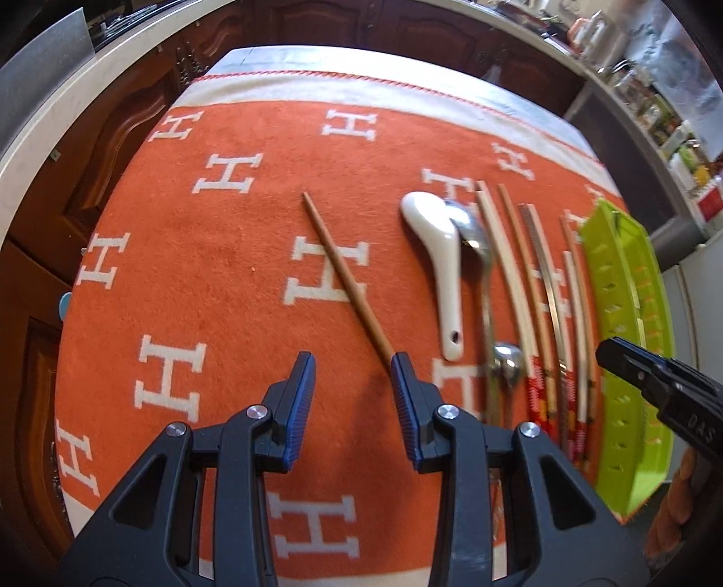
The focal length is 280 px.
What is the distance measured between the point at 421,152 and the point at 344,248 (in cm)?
12.2

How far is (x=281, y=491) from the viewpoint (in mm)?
113

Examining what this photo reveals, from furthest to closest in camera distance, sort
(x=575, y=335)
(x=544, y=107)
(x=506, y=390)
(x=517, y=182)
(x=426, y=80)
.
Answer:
(x=544, y=107) > (x=426, y=80) > (x=517, y=182) > (x=575, y=335) > (x=506, y=390)

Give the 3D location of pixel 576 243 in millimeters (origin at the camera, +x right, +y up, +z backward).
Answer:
(226, 41, -214)

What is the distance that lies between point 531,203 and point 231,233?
0.258 m

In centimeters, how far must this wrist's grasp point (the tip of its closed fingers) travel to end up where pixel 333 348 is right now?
2.0

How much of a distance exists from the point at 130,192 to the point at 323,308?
19.2cm

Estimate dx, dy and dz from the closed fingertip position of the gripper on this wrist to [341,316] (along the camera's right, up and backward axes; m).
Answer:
(-0.007, 0.017, -0.025)

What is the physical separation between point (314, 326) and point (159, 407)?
106mm

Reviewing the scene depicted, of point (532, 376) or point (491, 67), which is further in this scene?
point (491, 67)

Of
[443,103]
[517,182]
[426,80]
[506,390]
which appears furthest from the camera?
[426,80]

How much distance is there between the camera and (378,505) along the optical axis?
0.116 m

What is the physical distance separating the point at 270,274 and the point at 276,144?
118mm

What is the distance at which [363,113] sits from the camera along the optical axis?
232 mm

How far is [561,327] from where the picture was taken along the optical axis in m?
0.170

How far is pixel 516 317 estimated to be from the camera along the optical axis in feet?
0.549

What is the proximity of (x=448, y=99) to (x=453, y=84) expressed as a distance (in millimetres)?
70

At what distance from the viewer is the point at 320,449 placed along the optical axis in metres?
0.125

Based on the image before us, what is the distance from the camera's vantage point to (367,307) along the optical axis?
0.157 meters

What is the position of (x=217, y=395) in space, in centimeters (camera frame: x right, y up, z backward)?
(-7.3, -6.0, -12.8)

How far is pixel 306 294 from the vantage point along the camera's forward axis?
157 millimetres

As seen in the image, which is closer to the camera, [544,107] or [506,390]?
[506,390]

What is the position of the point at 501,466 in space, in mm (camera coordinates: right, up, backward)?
(47, -58, -65)

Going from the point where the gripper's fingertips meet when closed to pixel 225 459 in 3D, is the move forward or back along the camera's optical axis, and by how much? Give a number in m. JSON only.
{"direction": "back", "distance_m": 0.075}

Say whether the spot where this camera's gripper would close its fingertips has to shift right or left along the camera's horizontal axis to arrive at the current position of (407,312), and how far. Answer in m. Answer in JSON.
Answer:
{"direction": "right", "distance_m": 0.032}

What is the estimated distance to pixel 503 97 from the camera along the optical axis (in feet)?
1.066

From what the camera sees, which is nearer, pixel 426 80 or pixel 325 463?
pixel 325 463
